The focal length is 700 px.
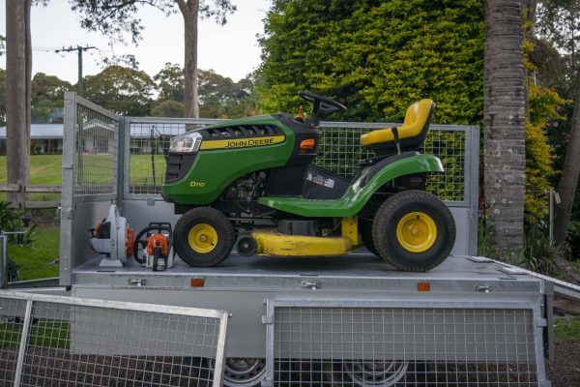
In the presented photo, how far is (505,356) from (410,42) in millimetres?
5654

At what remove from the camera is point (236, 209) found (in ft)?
17.3

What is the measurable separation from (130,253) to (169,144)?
3.75 feet

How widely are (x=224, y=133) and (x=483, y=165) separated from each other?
487 cm

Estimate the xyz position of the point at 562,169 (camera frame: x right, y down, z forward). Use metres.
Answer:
(5.47, -0.48, 14.16)

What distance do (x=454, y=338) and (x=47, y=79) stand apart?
143 ft

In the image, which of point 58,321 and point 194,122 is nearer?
point 58,321

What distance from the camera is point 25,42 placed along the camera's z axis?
17422 mm

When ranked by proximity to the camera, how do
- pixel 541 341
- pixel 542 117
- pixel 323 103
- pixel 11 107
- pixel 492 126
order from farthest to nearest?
pixel 11 107 → pixel 542 117 → pixel 492 126 → pixel 323 103 → pixel 541 341

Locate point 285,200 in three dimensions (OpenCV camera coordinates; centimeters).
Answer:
(-3, 5, 506)

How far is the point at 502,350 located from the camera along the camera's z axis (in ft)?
14.5

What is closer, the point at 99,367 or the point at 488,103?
the point at 99,367

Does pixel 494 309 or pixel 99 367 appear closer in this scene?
pixel 494 309

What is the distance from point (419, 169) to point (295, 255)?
1.08 metres

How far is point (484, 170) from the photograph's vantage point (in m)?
8.59

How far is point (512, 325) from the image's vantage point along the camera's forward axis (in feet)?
14.6

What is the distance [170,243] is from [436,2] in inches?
229

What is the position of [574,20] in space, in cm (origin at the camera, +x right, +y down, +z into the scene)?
(1132, -686, 2803)

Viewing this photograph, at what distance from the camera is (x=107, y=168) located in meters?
5.71

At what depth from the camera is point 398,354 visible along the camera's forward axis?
441 centimetres

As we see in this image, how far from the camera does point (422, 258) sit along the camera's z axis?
4.94 meters

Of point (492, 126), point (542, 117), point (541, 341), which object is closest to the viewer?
point (541, 341)

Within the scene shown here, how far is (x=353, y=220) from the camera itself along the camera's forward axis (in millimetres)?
5191
